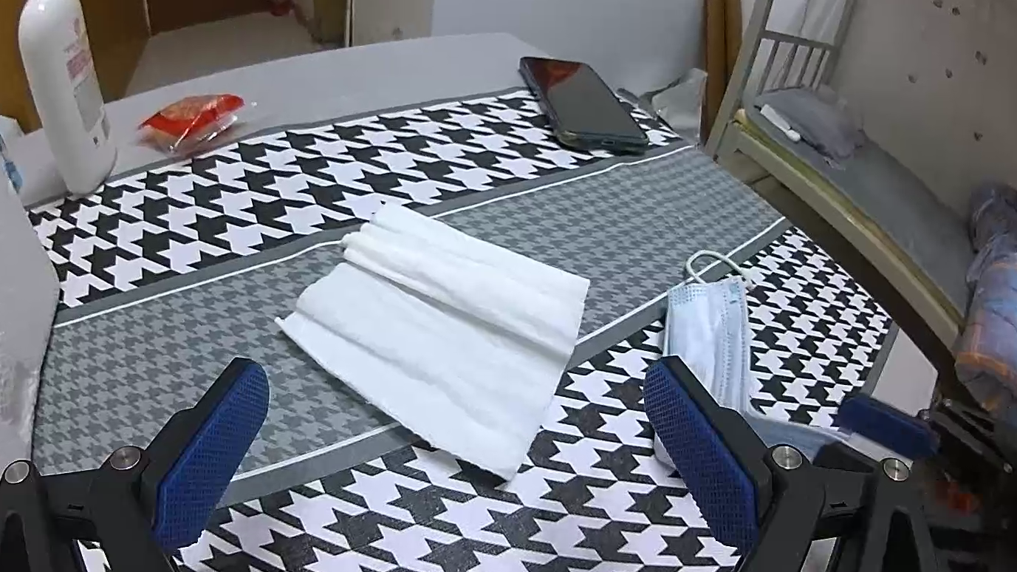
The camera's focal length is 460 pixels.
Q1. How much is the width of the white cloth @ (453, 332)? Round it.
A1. 0.11 m

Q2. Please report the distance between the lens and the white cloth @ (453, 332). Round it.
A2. 0.19 m

